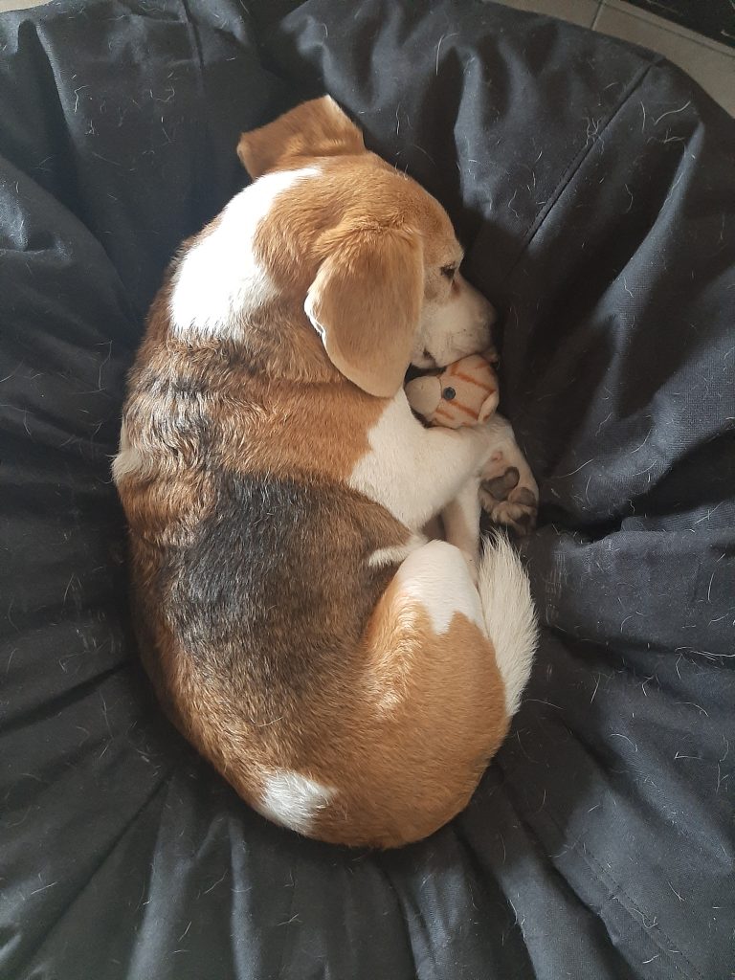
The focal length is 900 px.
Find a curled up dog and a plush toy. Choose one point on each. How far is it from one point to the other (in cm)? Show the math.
Curled up dog: pixel (324, 498), depth ≈ 62.3 cm
Plush toy: pixel (456, 392), depth ≈ 69.0 cm
Gap in the image plane ≈ 12.7 cm
Depth gap = 69.0 - 62.3 = 6.7 cm
Total distance = sqrt(gap in the image plane^2 + depth gap^2) = sqrt(12.7^2 + 6.7^2) = 14.4 cm
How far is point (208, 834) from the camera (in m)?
0.598
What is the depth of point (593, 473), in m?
0.625
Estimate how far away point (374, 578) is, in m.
0.641
